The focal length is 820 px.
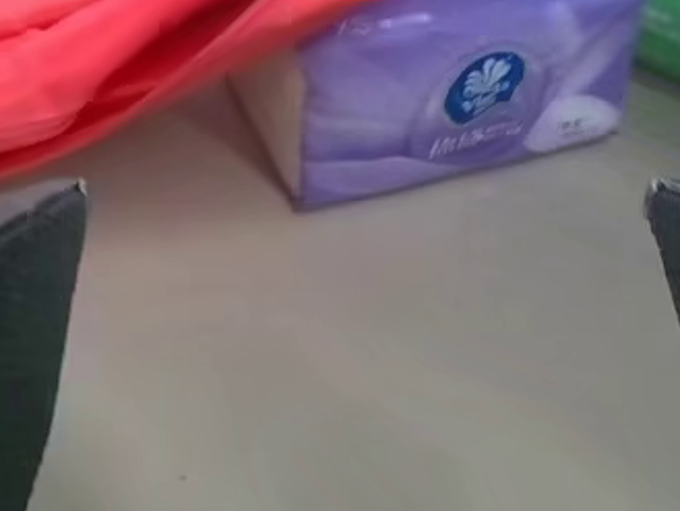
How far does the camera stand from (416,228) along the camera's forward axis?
0.24 m

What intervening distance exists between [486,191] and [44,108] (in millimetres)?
130

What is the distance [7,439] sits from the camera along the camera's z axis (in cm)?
7.3

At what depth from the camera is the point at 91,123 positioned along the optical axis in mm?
211

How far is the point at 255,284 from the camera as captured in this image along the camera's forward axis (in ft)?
0.72

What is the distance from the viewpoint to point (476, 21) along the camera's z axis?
220mm

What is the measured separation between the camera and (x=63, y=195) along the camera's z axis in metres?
0.09

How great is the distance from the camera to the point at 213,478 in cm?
17.6

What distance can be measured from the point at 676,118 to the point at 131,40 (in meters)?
0.18

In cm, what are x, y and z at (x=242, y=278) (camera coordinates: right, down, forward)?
(-2.6, 0.6, 22.0)

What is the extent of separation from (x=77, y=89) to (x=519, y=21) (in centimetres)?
12.0

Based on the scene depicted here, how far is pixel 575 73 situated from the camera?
242mm

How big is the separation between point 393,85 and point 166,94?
62mm

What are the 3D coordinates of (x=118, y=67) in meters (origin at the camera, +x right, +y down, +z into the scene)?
(-0.057, -0.049, 0.205)

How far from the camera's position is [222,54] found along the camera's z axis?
20.3cm

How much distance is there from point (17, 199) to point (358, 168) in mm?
157

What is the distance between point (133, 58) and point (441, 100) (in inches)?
3.36

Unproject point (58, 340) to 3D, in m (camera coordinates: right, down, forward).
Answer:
(-0.031, 0.009, 0.089)
